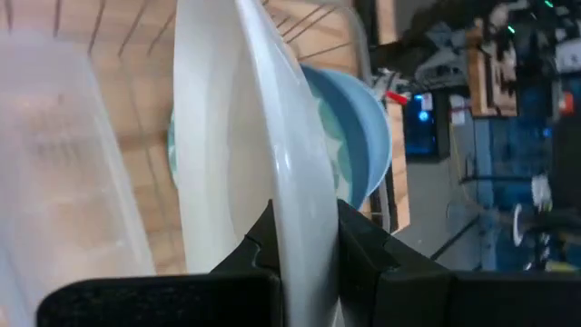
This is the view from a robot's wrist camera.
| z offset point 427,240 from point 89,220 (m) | 2.6 |
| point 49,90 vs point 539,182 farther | point 539,182 |
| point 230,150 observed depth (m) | 0.2 |
